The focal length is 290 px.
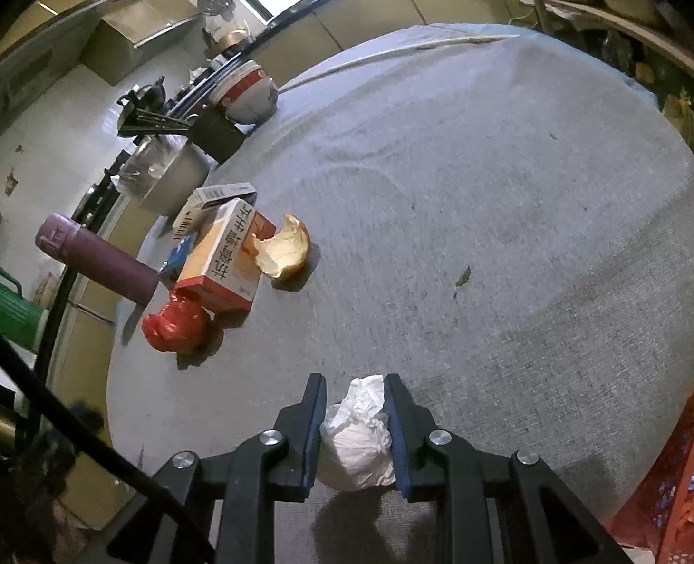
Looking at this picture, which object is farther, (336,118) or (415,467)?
(336,118)

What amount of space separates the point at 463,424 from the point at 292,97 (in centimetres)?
57.7

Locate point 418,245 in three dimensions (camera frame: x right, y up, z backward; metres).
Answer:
(0.040, 0.021, -0.159)

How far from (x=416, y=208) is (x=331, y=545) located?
19.6 centimetres

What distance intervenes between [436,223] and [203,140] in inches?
19.12

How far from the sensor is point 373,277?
0.545 ft

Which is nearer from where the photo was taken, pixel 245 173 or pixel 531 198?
pixel 531 198

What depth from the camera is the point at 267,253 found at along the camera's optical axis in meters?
0.202

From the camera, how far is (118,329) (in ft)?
1.458

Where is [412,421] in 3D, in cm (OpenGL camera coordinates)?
(2.1, -4.3, -8.2)

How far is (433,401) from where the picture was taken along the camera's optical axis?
11.5 centimetres

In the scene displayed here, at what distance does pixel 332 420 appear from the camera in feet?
0.342

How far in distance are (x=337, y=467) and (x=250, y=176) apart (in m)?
0.359

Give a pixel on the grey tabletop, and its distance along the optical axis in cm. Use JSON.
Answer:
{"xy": [512, 208], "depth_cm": 13.6}

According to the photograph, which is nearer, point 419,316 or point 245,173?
point 419,316

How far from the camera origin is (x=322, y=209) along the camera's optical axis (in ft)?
0.740

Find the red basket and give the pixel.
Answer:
[677, 517]

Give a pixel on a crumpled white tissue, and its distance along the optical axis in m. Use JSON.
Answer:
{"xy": [355, 441], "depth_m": 0.093}

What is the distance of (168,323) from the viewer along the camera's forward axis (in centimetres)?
20.7

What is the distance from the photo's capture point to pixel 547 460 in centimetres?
7.6
